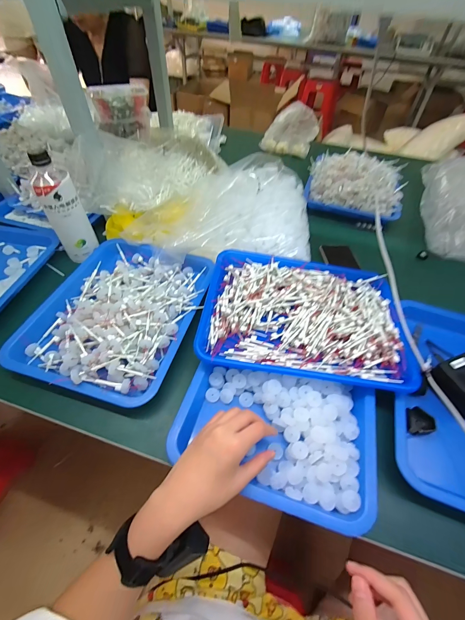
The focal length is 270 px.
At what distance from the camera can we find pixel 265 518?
0.471m

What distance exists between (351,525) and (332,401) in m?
0.140

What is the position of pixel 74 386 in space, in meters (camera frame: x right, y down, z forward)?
(-0.225, 0.108, 0.382)

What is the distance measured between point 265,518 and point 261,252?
0.486 meters

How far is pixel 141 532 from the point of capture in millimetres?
276

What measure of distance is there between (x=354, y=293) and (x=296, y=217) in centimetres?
19.6

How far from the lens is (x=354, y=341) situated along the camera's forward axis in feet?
1.365

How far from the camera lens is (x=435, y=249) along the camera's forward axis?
2.079 ft

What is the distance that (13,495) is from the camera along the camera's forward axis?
0.930 meters

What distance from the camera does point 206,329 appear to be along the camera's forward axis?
1.406ft

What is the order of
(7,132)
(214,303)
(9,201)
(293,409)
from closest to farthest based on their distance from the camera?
(293,409)
(214,303)
(9,201)
(7,132)

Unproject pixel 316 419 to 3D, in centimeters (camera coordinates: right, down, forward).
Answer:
(11.6, 15.2, 37.2)

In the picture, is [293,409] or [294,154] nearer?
[293,409]

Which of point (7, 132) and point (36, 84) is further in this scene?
point (36, 84)

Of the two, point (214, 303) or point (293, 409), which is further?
point (214, 303)

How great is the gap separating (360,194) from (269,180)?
0.983 ft

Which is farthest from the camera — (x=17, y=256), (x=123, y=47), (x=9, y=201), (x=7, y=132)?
(x=123, y=47)

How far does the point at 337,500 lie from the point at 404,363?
21.5 cm

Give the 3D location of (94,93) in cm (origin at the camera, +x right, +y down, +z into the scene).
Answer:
(-40.5, -63.6, 79.0)

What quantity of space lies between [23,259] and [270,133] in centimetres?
89.2

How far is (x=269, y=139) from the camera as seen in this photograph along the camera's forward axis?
3.212 feet

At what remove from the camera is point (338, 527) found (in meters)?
0.302

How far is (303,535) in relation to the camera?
30.30 inches
